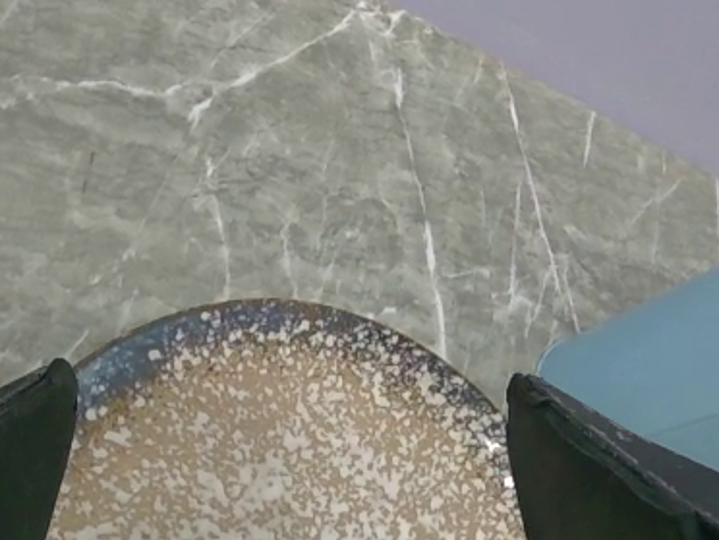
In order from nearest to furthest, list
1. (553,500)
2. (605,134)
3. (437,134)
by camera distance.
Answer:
(553,500) < (437,134) < (605,134)

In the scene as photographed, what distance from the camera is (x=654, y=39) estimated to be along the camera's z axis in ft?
1.782

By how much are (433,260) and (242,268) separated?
0.119 m

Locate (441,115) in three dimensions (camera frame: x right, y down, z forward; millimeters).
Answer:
(51, -96, 481)

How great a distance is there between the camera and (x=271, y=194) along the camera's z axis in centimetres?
37.4

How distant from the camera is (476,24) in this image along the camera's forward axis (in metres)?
0.528

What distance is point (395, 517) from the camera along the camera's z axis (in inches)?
12.63

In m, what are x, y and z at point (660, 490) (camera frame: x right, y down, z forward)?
(0.035, 0.026, 0.089)

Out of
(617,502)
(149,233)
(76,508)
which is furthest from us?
(149,233)

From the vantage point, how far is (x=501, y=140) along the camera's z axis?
50.3cm

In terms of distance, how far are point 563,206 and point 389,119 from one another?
14.0 centimetres

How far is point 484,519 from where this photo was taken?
34.6 cm

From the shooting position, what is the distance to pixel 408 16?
1.667ft

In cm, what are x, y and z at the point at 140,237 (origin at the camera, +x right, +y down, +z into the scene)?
(-9.5, -1.4, 32.2)

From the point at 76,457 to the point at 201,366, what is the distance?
0.061 meters

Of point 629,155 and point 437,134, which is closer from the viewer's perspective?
point 437,134

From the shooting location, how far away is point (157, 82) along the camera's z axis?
0.365 m

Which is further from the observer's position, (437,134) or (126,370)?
(437,134)

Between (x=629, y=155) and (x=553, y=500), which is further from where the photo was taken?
(x=629, y=155)

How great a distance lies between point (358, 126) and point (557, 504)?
0.336 m

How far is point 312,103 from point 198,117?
7.4 cm

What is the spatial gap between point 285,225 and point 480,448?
0.141 metres

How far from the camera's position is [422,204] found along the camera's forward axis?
43.3cm
